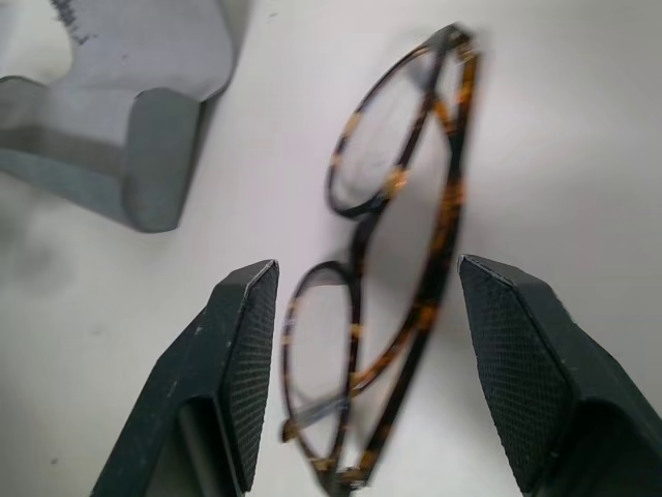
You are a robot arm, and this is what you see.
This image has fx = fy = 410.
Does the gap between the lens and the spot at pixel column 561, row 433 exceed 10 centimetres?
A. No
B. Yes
A.
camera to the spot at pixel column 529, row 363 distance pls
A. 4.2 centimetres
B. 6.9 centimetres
B.
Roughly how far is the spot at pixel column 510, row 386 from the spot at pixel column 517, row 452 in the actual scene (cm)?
1.1 centimetres
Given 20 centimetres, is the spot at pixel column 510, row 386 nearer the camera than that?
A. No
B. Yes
B.
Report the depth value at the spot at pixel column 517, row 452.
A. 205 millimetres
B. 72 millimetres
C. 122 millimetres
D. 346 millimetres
B.
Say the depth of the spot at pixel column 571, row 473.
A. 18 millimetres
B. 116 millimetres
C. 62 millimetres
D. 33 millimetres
C.
